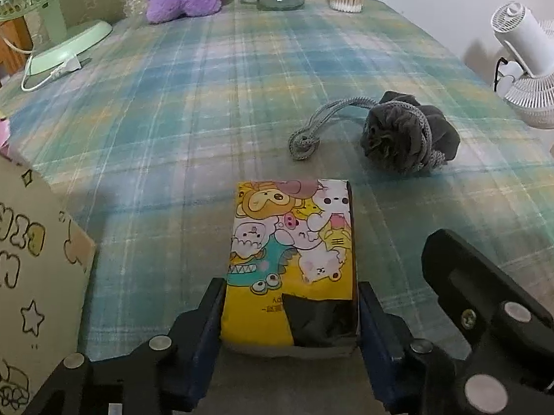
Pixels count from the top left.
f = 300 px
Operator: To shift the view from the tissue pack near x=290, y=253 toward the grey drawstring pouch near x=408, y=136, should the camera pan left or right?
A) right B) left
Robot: A)
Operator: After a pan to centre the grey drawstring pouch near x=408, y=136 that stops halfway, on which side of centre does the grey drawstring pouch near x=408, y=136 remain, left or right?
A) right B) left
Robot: A)
